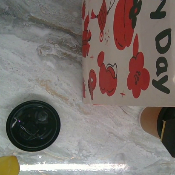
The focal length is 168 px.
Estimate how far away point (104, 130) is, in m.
0.36
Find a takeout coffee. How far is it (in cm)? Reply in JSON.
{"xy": [150, 121], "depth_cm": 34.1}
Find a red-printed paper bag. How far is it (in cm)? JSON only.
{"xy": [130, 50], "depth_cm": 15.3}
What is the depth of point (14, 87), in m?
0.30
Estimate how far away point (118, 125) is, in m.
0.38
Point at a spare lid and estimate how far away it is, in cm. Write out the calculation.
Pixel: (33, 126)
Endpoints: (6, 126), (60, 126)
Apparent span = 60 - 6 = 54 px
Real span: about 9.0 cm
Depth = focal length * real span / apparent span = 168 * 9.0 / 54 = 28.0 cm
